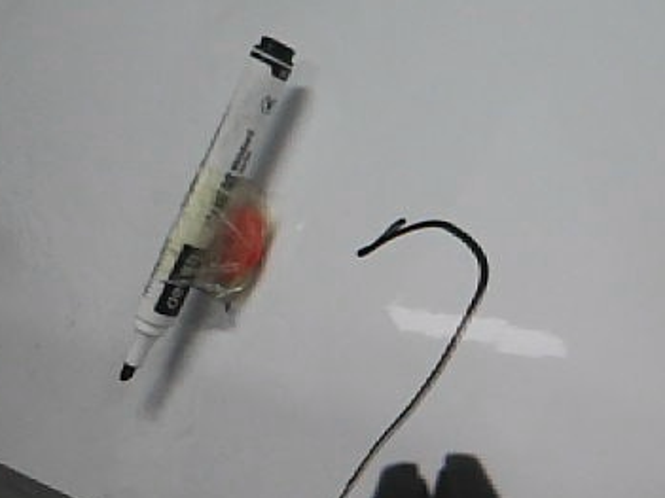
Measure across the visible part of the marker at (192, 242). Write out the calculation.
Physical size ≈ 14.2 cm
Edge pixels: (131, 377), (282, 44)
Apparent size = √((282 − 131)² + (377 − 44)²) = 366 px
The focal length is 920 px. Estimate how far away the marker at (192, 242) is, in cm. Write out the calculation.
Depth = focal length × physical size / apparent size = 920 × 14.2 / 366 = 35.7 cm
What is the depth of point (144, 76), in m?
0.419
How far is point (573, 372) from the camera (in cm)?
27.2
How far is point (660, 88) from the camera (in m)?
0.273
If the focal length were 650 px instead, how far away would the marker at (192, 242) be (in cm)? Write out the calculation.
Depth = focal length × physical size / apparent size = 650 × 14.2 / 366 = 25.2 cm
